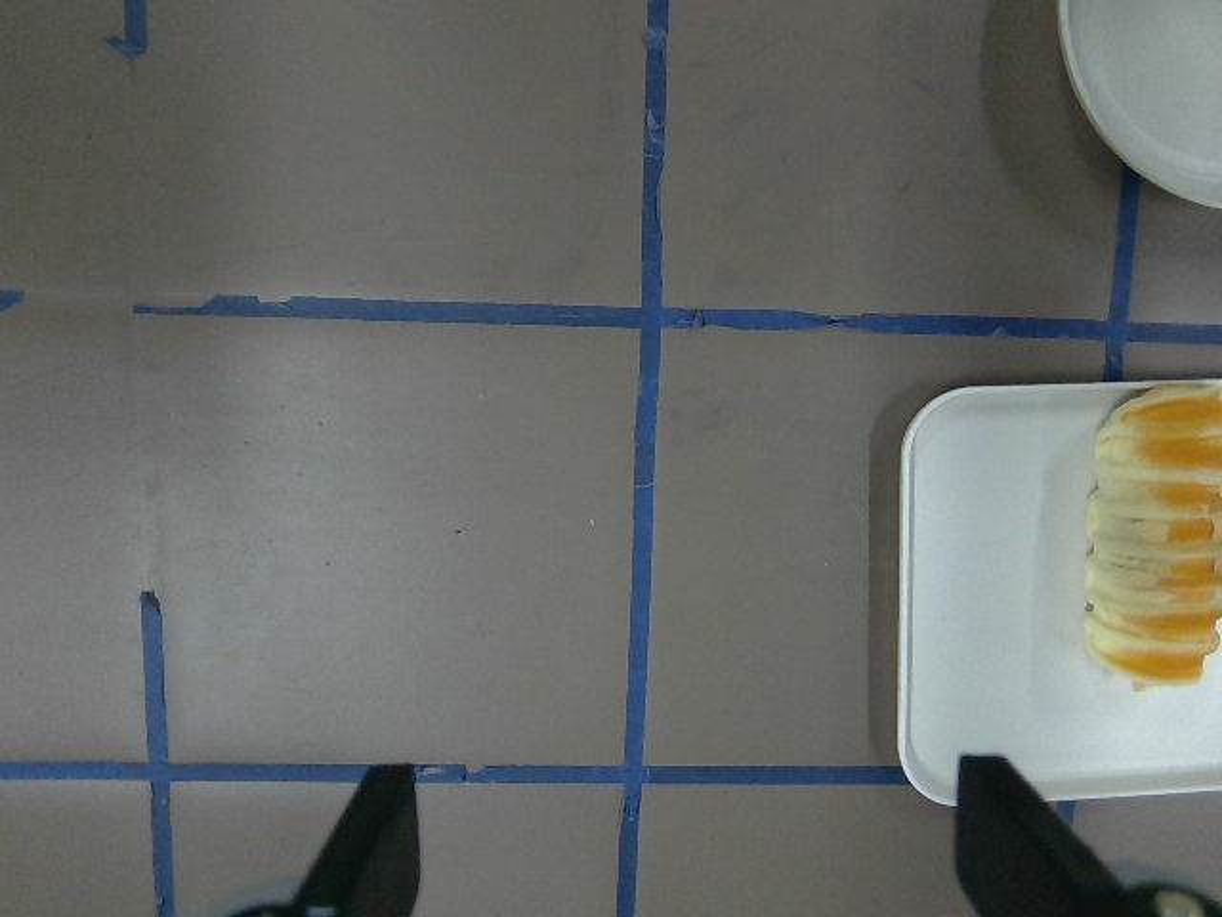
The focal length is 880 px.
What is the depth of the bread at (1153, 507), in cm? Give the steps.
Actual size ≈ 14.6 cm
Edge pixels: (1153, 388), (1153, 682)
Apparent size = 682 - 388 = 294 px
Distance from the camera = focal length · actual size / apparent size = 880 · 14.6 / 294 = 43.7 cm
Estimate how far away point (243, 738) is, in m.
0.456
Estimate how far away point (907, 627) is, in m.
0.462
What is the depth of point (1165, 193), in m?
0.442
